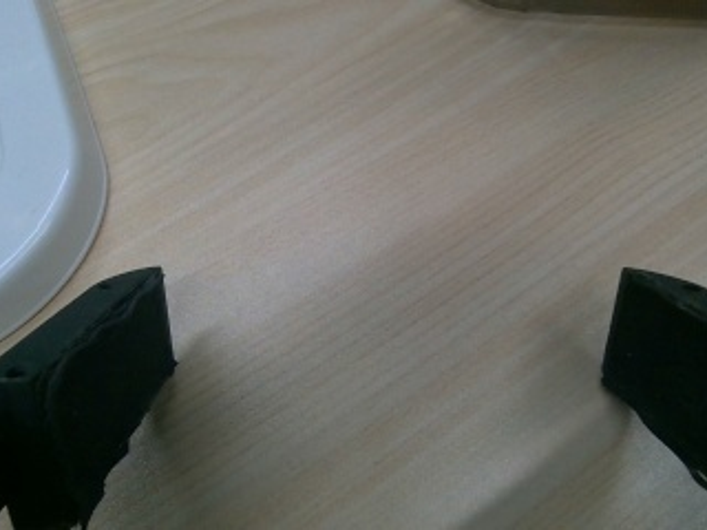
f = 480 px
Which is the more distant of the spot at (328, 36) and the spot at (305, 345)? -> the spot at (328, 36)
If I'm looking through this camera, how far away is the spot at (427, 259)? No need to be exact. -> around 11 centimeters
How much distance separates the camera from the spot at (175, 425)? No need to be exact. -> around 10 centimeters
